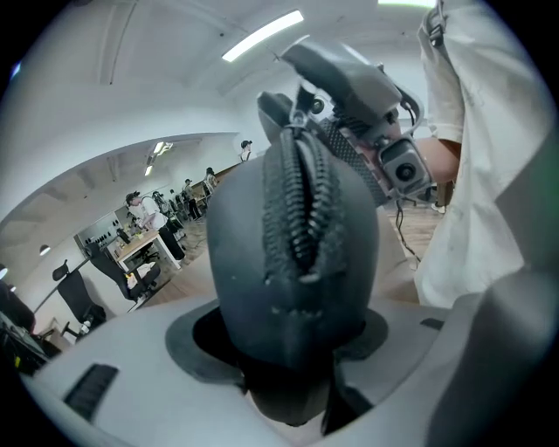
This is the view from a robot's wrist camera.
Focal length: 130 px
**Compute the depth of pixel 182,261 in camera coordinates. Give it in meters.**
2.280

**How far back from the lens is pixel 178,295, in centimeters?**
36.3

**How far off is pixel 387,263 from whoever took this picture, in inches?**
10.7

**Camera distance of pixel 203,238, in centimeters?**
302.8

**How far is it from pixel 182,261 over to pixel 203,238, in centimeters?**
84.4

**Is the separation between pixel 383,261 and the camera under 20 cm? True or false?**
False.

